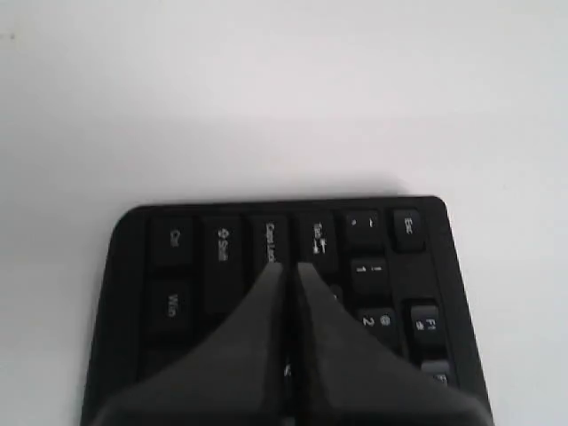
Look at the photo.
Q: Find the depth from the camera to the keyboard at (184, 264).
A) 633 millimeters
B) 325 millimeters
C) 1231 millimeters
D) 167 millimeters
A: D) 167 millimeters
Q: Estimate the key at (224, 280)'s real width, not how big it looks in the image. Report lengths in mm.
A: 15 millimeters
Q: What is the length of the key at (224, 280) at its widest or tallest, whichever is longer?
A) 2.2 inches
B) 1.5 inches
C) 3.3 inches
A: B) 1.5 inches
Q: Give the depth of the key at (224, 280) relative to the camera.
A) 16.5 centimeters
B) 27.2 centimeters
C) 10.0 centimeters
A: A) 16.5 centimeters
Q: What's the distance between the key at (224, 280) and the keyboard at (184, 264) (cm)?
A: 1.7 centimeters
